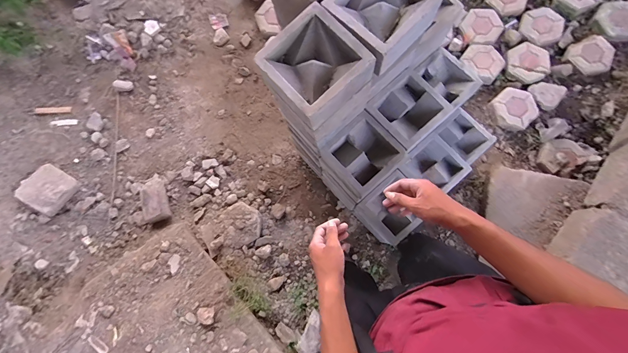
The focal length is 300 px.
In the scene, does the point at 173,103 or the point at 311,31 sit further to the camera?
the point at 173,103

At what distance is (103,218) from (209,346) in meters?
0.890

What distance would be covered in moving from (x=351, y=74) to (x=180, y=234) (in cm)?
104.8

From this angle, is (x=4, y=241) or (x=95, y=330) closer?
(x=95, y=330)

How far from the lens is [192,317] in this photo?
1.131 metres

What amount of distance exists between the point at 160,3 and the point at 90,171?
996mm

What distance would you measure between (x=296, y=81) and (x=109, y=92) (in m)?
1.474

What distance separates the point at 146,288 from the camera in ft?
3.912

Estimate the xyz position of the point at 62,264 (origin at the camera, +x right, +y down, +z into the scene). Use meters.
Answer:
(-1.160, 0.407, 1.414)

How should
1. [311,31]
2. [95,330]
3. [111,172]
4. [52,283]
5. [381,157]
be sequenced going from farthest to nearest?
[111,172] > [52,283] > [95,330] > [381,157] > [311,31]

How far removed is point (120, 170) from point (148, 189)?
0.243 metres

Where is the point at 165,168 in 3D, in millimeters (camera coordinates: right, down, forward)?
(-767, -40, 1568)

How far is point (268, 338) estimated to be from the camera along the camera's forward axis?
1.168m

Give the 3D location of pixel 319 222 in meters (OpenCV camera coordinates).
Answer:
(0.027, 0.229, 1.507)

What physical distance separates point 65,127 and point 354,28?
170.1 cm

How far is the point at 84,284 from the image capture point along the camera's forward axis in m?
1.320

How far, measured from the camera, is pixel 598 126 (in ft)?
4.894

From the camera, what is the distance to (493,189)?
55.93 inches

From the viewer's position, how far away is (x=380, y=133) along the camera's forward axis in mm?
951

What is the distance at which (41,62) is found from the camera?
5.378 feet

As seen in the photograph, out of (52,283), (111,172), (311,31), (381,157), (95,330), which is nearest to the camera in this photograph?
(311,31)

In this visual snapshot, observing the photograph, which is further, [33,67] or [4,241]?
[33,67]

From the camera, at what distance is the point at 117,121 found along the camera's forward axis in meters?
1.637
